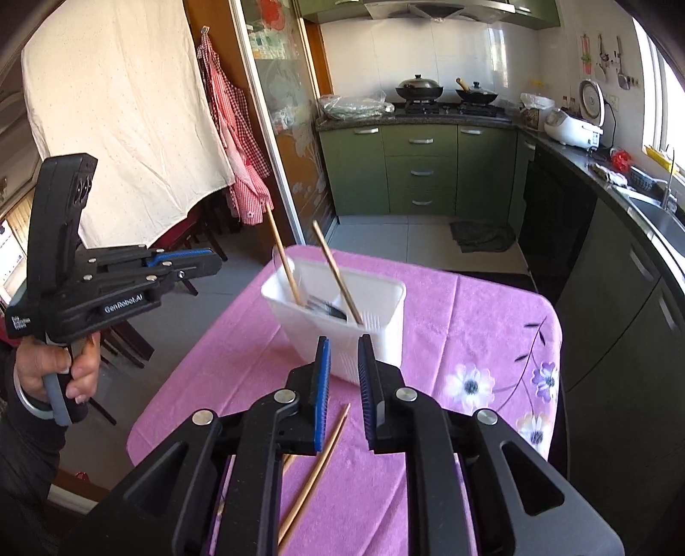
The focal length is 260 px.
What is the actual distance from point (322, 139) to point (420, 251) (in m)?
0.97

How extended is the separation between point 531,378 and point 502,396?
2.28 inches

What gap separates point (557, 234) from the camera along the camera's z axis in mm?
863

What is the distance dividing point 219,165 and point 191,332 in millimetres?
1031

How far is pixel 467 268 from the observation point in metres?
1.45

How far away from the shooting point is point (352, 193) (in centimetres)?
180.2

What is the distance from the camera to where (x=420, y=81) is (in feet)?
4.14

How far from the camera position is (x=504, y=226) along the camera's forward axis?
160.4 cm

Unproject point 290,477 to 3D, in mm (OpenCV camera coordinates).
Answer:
(-61, 242, 258)

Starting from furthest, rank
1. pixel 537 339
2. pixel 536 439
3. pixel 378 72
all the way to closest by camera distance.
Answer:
pixel 378 72 > pixel 537 339 > pixel 536 439

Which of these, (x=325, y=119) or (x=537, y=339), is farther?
(x=325, y=119)

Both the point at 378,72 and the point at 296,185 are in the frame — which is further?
the point at 378,72

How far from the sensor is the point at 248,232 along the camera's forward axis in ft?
7.21

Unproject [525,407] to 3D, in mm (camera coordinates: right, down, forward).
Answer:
(247, 168, 258)

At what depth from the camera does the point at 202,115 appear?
0.91m

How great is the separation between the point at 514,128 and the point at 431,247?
0.98 meters

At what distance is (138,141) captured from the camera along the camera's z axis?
0.68 m

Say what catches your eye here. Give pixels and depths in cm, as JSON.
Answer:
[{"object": "pink flowered tablecloth", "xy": [471, 325], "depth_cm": 37.3}, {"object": "white plastic container", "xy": [385, 295], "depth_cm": 25.7}, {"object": "dark utensil", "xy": [328, 308], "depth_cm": 26.2}]
